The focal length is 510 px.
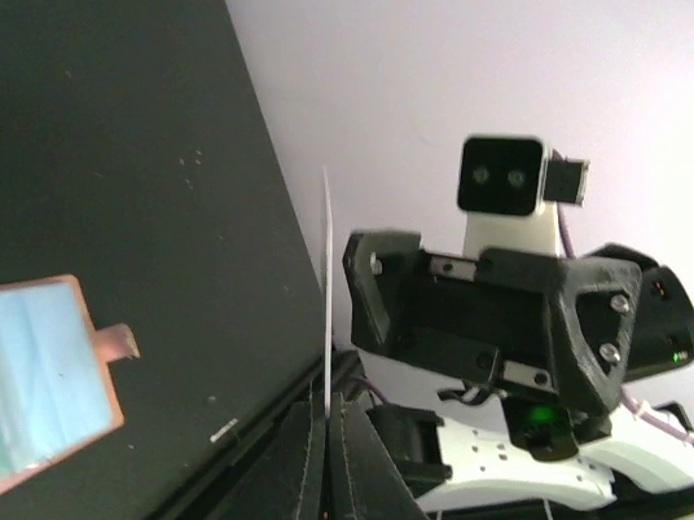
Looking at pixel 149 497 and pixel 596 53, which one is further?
pixel 596 53

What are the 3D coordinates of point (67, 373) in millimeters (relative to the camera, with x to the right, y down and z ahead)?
(-166, 68, 296)

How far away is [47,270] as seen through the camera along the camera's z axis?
12.27 inches

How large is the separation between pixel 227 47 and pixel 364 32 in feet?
0.686

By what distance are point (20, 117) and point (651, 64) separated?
0.698 metres

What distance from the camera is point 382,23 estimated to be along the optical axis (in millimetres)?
751

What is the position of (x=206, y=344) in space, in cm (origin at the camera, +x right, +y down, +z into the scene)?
(-12.5, 7.5, 45.0)

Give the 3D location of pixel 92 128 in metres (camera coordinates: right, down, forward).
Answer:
(-0.200, -0.103, 0.388)

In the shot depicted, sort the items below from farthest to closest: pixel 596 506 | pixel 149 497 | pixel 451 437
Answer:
pixel 596 506, pixel 451 437, pixel 149 497

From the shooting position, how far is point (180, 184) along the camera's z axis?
482 millimetres

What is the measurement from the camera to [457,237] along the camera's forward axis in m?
0.756

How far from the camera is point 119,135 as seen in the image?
0.416m

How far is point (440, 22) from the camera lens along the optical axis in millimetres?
729

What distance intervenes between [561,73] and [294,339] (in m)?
0.498

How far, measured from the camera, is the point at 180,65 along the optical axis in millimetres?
552

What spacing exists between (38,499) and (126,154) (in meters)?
0.267

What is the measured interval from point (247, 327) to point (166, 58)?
29.7cm

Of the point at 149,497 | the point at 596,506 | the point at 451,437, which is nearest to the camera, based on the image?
the point at 149,497

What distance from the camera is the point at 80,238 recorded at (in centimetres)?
34.4

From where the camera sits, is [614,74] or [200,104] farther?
[614,74]

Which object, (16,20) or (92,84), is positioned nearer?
(16,20)

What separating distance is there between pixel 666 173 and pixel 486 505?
0.533 metres

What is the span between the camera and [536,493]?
1.625 ft
